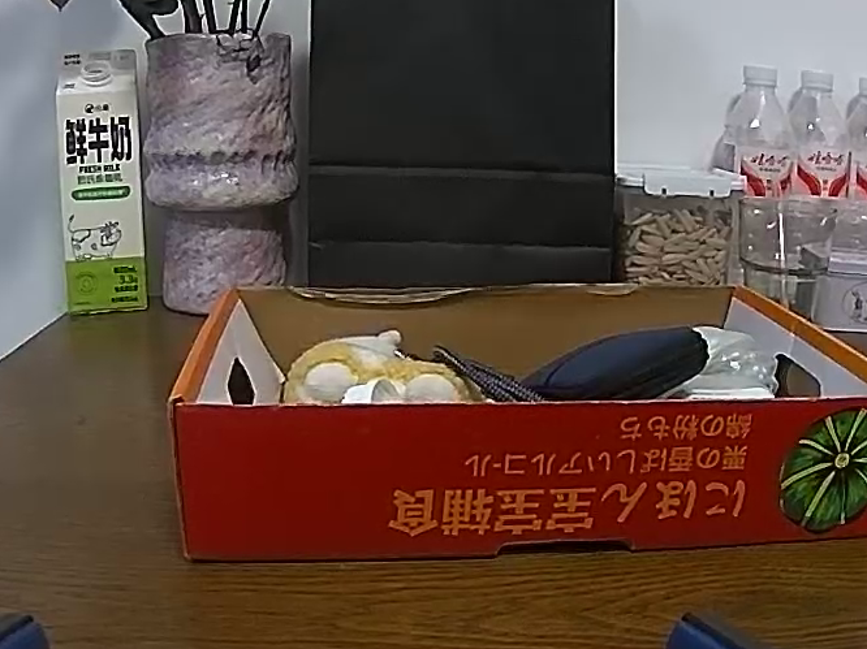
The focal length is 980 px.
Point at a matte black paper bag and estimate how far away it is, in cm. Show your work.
Pixel: (461, 109)
Opposite edges: (310, 61), (613, 61)
Size in pixels = 613 - 310 = 303 px
Physical size ~ 25.0 cm
Distance = focal length * physical size / size in pixels = 980 * 25.0 / 303 = 80.9 cm
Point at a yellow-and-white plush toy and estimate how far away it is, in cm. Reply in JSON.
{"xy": [369, 370], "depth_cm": 49.3}
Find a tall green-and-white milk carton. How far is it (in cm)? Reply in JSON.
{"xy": [102, 189], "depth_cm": 82.4}
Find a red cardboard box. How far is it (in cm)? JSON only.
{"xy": [536, 472], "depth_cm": 39.3}
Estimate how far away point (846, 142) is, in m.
0.832
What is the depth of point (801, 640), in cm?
33.6
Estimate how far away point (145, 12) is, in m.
0.756
